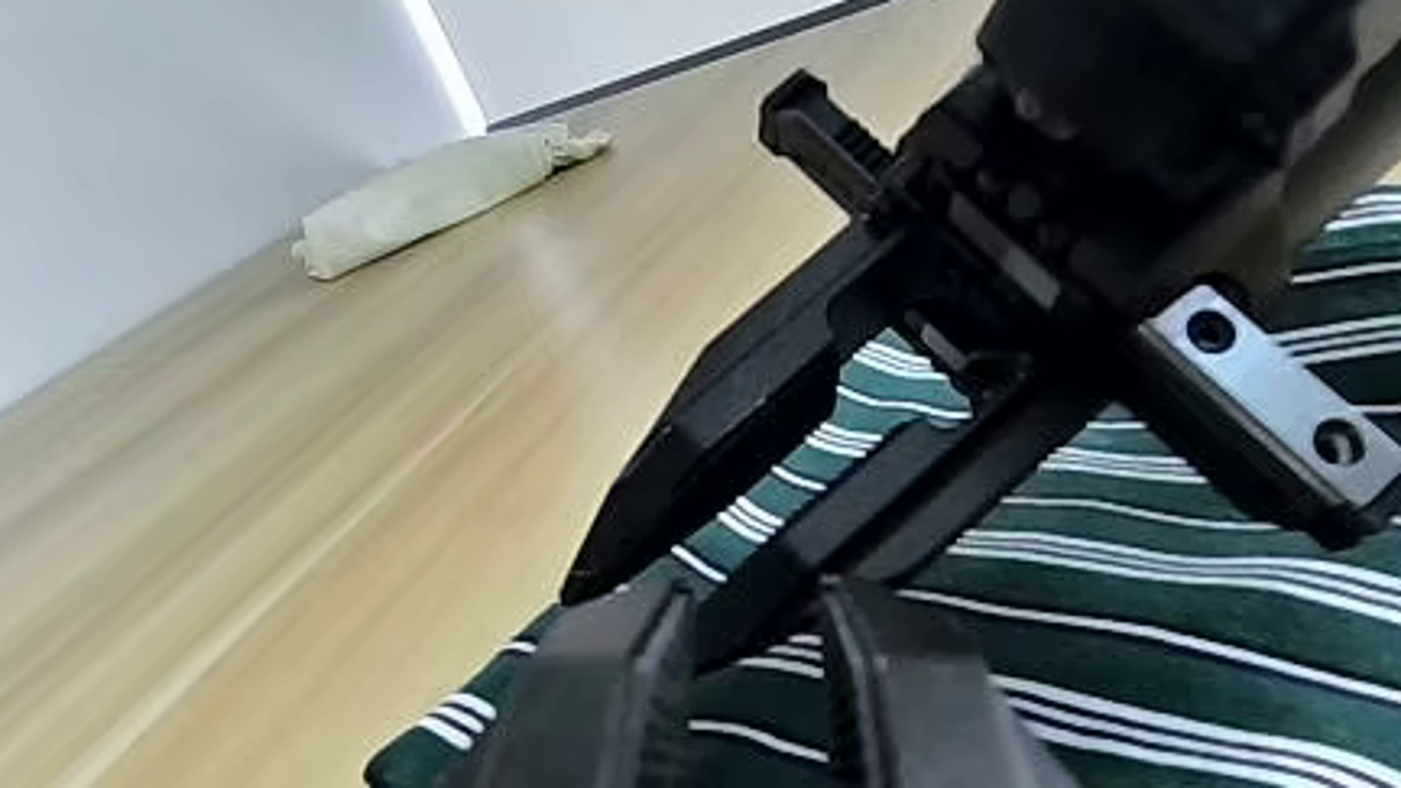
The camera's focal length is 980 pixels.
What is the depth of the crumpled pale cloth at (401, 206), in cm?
63.9
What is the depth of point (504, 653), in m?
0.240
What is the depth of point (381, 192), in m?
0.652
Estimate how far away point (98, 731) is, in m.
0.284
